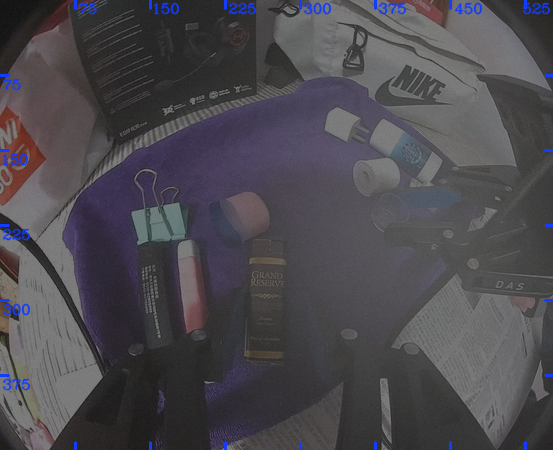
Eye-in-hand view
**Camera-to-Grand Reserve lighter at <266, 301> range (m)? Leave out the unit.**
0.117

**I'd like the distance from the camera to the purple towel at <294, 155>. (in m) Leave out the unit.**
0.183

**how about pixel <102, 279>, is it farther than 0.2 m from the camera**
Nope.

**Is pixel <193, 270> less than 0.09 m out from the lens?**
Nope.

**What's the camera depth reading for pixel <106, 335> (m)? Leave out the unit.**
0.086

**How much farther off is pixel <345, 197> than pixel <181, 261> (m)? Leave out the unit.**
0.042

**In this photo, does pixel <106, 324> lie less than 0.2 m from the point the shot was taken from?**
Yep.

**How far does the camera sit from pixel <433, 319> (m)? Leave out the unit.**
0.122

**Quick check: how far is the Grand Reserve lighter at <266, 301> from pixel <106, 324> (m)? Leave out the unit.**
0.102

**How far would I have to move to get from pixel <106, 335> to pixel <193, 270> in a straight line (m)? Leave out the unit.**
0.071

